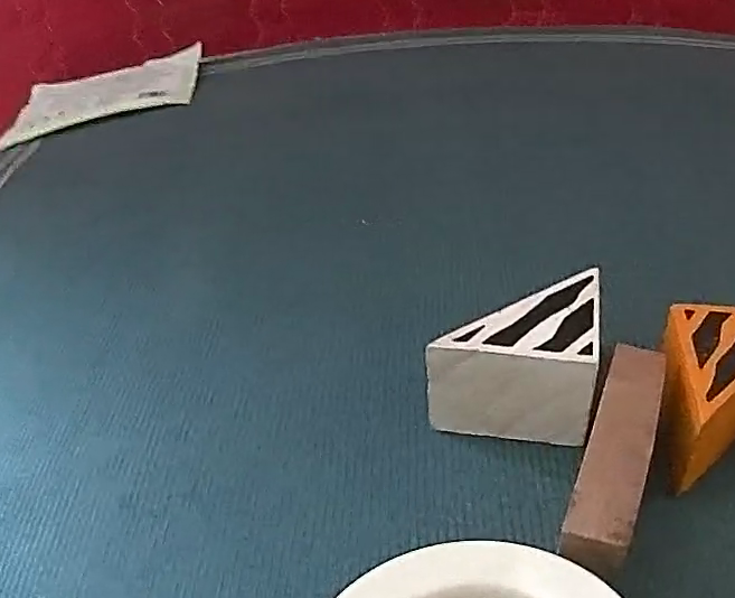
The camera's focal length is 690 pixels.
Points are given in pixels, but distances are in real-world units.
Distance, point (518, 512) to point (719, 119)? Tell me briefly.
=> Looks like 29.5 cm.
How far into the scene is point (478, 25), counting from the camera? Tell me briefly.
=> About 52.7 cm.
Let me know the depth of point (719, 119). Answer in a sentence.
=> I'd say 34.9 cm.
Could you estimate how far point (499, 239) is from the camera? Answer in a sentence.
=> It's roughly 25.9 cm from the lens.
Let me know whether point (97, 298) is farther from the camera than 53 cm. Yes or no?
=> no
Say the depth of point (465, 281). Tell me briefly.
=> Roughly 24.0 cm from the viewpoint.
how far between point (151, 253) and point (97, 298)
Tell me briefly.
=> ~3.3 cm
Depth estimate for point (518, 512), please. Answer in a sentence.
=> It's 15.9 cm away.
